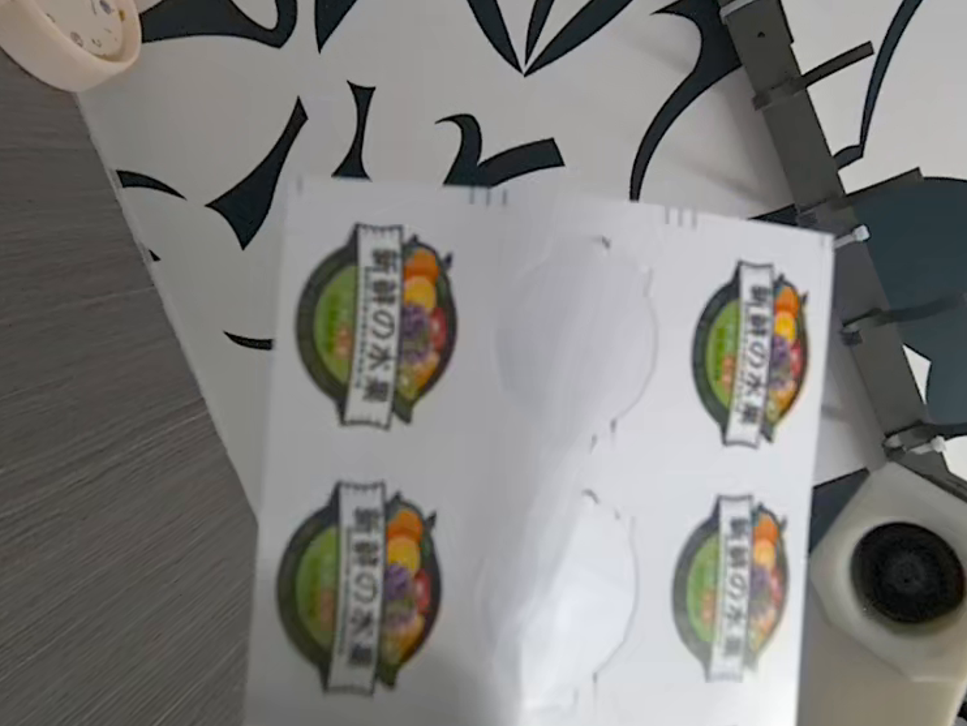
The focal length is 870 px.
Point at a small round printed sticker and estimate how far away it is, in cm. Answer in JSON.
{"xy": [381, 296], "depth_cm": 9.5}
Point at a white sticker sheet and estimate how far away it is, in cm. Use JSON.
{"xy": [545, 366], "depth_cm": 9.5}
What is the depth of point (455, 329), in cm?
9.5
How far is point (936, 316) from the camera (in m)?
0.58
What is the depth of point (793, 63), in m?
0.58
